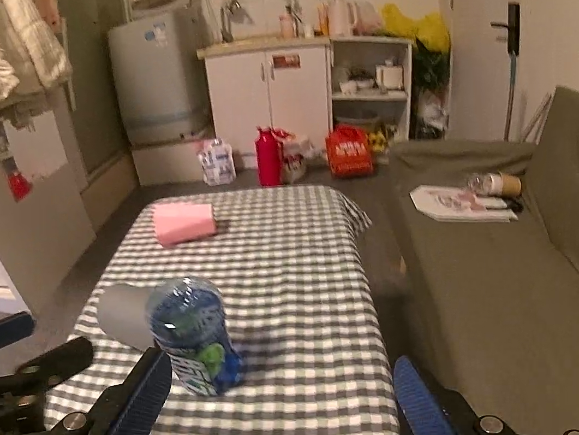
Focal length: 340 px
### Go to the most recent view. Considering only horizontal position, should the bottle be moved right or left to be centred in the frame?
Right.

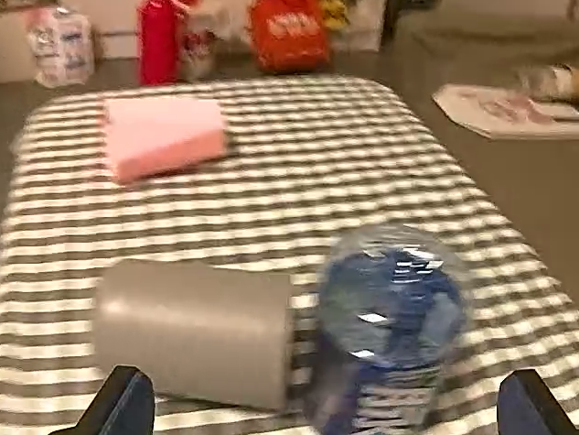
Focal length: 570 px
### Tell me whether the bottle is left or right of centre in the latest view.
Right.

